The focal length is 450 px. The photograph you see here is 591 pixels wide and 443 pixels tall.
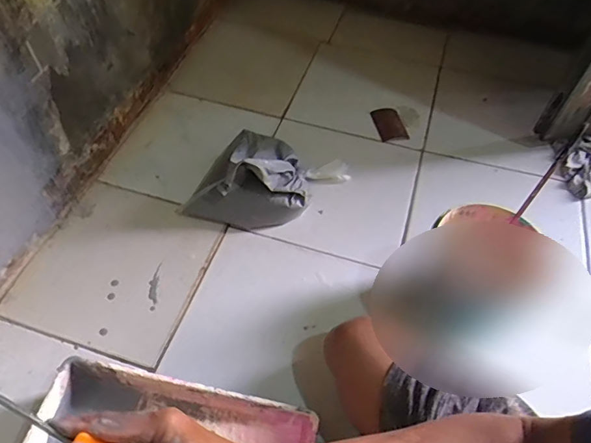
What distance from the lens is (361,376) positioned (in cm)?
59.8

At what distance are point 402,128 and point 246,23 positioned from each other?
575 mm

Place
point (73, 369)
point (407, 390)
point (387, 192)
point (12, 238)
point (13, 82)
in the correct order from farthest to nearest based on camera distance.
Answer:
point (387, 192), point (12, 238), point (13, 82), point (73, 369), point (407, 390)

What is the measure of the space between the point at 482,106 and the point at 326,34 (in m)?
0.520

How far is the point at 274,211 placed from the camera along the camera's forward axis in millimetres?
857

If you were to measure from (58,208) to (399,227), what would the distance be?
26.06 inches

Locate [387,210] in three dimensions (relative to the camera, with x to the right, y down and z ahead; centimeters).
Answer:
(18.7, -2.2, 91.9)

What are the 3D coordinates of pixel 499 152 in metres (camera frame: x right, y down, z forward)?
(0.478, -0.162, 1.057)

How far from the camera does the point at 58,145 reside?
81.4cm

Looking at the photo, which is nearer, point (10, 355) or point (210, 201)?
point (10, 355)

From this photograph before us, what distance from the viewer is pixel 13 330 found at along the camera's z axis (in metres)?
0.730

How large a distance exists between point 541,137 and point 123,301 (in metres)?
0.945

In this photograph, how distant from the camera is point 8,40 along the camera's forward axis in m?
0.664

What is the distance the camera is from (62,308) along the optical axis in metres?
0.754

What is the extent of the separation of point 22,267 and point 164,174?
306mm

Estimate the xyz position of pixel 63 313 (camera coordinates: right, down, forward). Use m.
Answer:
(-0.385, 0.153, 0.750)

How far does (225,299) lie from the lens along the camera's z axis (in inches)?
29.86

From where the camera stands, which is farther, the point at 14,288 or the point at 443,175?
the point at 443,175

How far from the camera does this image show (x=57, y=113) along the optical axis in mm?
788

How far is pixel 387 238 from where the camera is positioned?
910 millimetres

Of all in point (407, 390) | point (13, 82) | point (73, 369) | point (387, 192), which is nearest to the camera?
point (407, 390)

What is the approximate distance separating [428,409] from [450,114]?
0.752 meters
